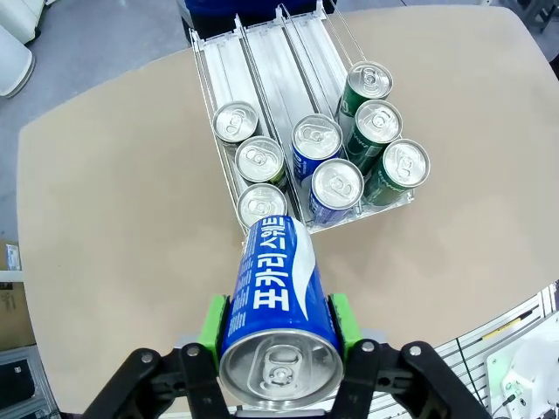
the blue-and-white Pocari Sweat can at (278, 288) depth (cm)	12.7
distance from camera to the dispenser at (262, 70) (cm)	47.9
distance to point (251, 14) minus distance to point (230, 371) (cm)	44.5
point (18, 182) depth value (cm)	48.0
3D dist the blue-and-white Pocari Sweat can at (278, 288) to the dispenser at (262, 70) (cm)	44.0
point (525, 37) depth from viewpoint (cm)	48.1
larger camera distance point (9, 201) or point (470, 51)	point (9, 201)
